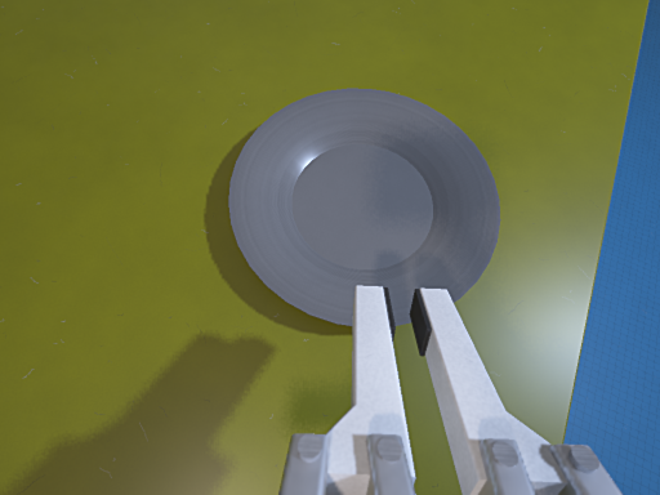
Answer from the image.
Of the plate at (362,203) and the spot at (299,63), the lower depth value goes to the plate at (362,203).
Depth-wise, of the spot at (36,70) and the spot at (325,419), the nearer is the spot at (325,419).
The distance from the camera to the spot at (540,206) comes out to 203 mm.
In camera coordinates, the spot at (420,271) has a depth of 175 mm.
From where the picture was taken, the spot at (549,222) is about 200 mm away.
Measured from the camera, the spot at (539,119) is 229 mm away.
